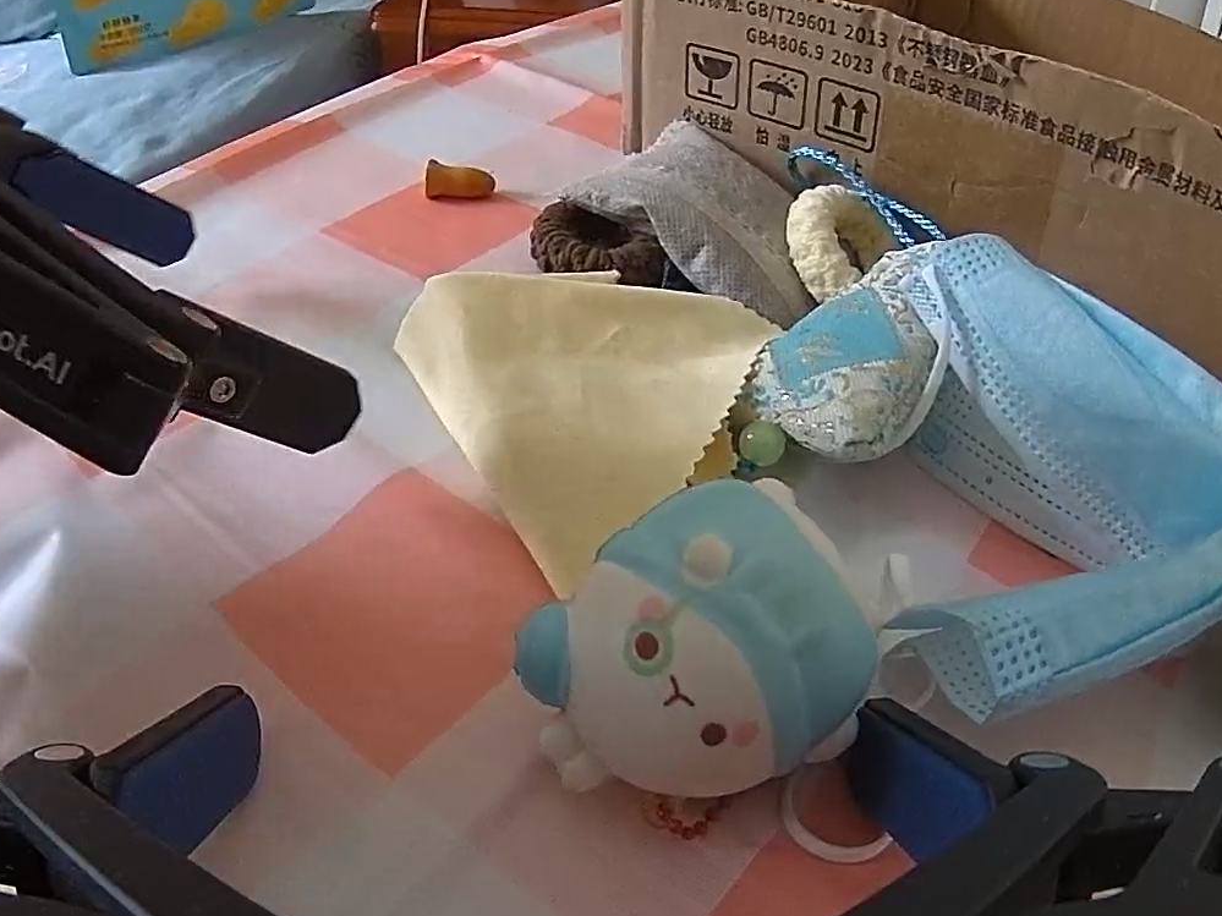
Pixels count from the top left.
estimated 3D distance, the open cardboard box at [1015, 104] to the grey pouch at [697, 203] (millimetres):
92
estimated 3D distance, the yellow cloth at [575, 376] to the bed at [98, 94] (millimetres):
621
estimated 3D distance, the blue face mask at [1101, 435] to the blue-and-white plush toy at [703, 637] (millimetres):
99
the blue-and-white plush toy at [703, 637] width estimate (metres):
0.045
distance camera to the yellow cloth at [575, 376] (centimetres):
19.7
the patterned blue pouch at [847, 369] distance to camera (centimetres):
17.6
